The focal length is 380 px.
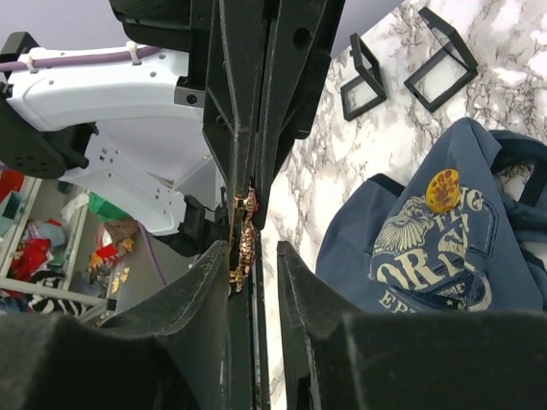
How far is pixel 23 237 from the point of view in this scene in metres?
2.025

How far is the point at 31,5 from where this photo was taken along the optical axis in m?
0.592

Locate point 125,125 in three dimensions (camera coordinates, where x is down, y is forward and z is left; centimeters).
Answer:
(-17.6, 82.2, 32.6)

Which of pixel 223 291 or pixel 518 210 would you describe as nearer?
pixel 223 291

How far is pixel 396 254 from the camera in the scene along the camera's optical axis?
0.374 metres

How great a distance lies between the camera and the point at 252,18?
0.503 ft

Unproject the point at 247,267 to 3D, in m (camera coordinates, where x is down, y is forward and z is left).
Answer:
(0.023, 0.142, 0.010)

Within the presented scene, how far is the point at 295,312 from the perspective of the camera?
7.9cm

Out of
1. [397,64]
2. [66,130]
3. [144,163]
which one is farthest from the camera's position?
[144,163]

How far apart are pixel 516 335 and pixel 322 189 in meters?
0.548

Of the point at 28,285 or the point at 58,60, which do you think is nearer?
the point at 58,60

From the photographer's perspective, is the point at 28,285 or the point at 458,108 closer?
the point at 458,108

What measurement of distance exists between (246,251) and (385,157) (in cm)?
41.1

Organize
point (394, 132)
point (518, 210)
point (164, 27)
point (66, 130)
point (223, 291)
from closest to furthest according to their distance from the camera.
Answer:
point (223, 291), point (164, 27), point (518, 210), point (66, 130), point (394, 132)

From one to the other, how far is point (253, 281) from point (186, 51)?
420 mm

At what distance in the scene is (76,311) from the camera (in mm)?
2058

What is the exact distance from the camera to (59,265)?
208.3cm

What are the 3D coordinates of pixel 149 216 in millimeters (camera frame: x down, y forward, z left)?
(17, 551, 182)

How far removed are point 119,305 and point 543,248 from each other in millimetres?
910

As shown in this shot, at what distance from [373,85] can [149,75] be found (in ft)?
1.081

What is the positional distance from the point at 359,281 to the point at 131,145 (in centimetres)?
64.4

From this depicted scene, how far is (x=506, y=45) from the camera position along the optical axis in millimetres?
437

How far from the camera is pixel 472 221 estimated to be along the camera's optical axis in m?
0.319
